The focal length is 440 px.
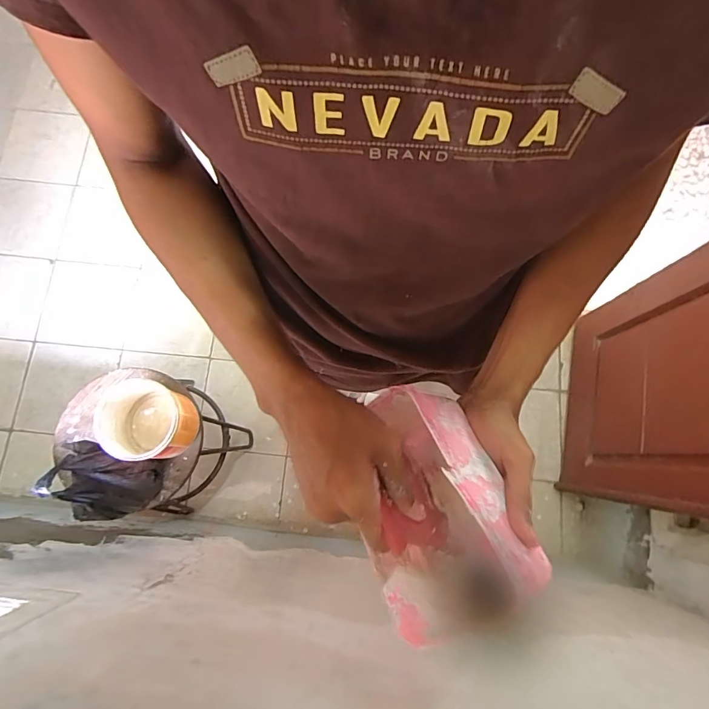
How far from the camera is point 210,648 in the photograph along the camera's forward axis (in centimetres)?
56.5

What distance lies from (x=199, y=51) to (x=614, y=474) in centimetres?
129.0

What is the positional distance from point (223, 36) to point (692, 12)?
18.3 cm

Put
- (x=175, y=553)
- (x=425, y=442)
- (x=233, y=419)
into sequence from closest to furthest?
(x=425, y=442) → (x=175, y=553) → (x=233, y=419)

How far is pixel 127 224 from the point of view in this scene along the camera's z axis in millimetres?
1759

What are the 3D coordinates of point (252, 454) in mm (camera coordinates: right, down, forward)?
(-334, 330, 1461)

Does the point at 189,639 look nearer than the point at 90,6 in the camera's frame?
No

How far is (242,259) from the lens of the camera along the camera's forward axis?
36.9cm

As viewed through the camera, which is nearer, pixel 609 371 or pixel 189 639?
pixel 189 639

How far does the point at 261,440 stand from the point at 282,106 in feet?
4.455

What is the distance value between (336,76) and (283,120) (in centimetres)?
3.5

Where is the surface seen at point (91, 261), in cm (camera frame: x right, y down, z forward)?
(-98.0, -34.7, 165.7)

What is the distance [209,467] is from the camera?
4.372ft

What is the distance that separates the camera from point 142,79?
0.214m

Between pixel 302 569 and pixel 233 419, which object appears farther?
pixel 233 419

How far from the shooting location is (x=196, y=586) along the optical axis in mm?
801

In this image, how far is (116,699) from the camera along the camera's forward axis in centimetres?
44.4

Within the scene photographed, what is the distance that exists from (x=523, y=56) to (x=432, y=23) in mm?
39

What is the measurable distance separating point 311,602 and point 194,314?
1.134 m

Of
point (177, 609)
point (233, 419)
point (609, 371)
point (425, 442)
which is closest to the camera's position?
point (425, 442)

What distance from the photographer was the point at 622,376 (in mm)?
1183

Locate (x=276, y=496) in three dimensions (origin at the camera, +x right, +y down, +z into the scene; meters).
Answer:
(-0.250, 0.456, 1.426)

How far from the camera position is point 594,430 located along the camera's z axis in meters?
1.258
